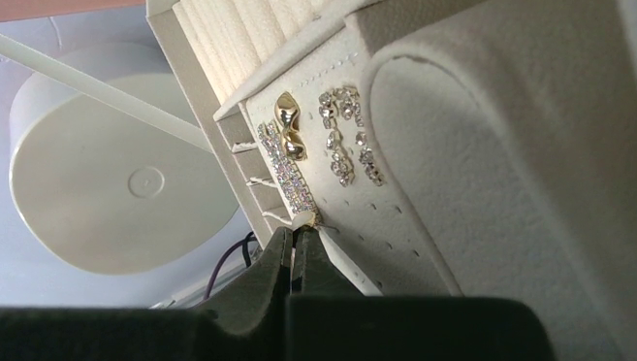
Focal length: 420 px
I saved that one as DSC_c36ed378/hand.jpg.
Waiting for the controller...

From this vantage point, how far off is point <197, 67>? 227 mm
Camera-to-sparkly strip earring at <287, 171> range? 156 mm
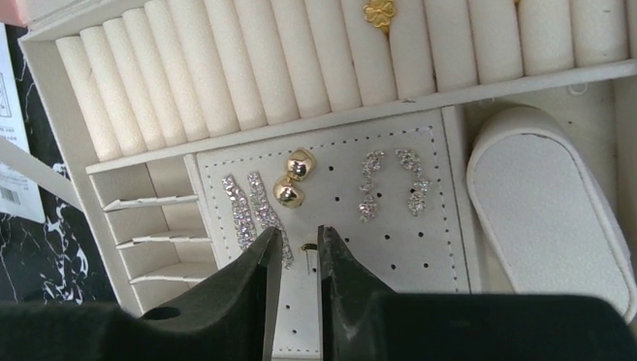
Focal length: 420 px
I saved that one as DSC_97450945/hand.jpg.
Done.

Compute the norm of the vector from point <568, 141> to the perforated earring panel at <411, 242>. 60 mm
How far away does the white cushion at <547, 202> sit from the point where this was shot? 122 mm
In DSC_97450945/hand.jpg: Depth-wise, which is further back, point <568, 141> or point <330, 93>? Point <330, 93>
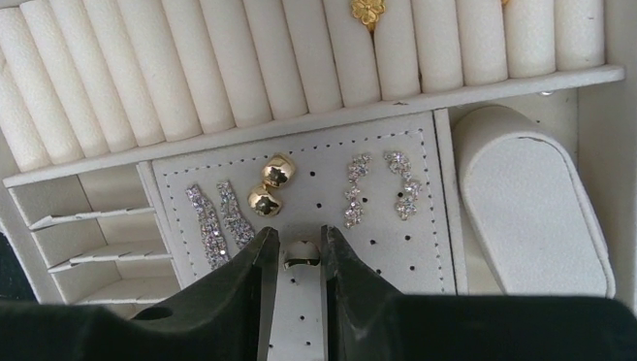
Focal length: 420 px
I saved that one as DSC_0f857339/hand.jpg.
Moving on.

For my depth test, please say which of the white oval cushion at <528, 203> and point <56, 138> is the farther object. Point <56, 138>
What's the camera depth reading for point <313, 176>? 146 mm
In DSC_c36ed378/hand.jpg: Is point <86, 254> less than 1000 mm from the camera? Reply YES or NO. YES
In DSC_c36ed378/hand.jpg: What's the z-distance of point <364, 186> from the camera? 111 mm
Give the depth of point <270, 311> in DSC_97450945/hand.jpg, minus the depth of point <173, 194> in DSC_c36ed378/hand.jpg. -329 mm
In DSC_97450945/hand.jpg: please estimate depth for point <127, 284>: 214 mm
